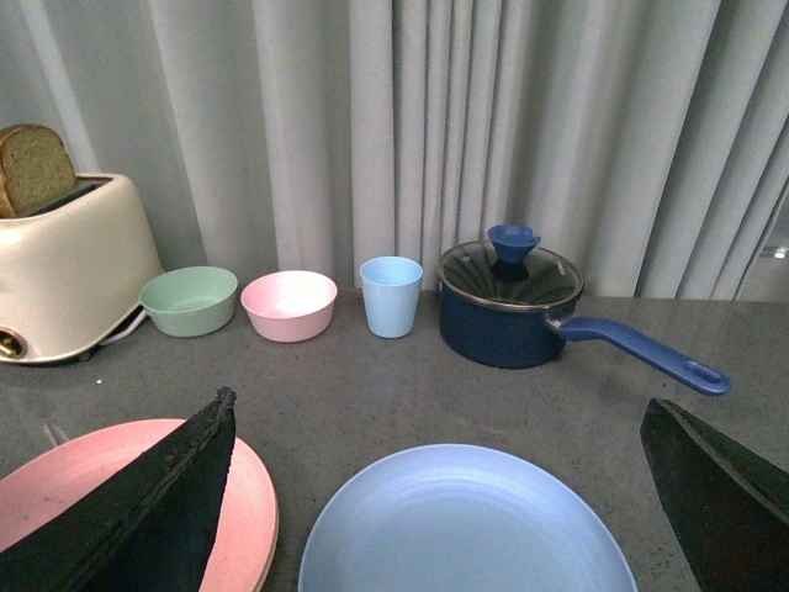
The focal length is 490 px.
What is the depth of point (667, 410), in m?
0.094
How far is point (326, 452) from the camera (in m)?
0.449
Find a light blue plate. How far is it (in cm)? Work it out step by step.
Location: (466, 524)
Endpoints: (317, 518), (599, 518)
Size in pixels = 599 - 317 = 282 px
Actual size ≈ 20.9 cm
Distance from the camera = focal length * actual size / size in pixels = 490 * 20.9 / 282 = 36.3 cm
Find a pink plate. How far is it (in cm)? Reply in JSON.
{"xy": [252, 493], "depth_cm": 37.4}
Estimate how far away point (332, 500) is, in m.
0.368
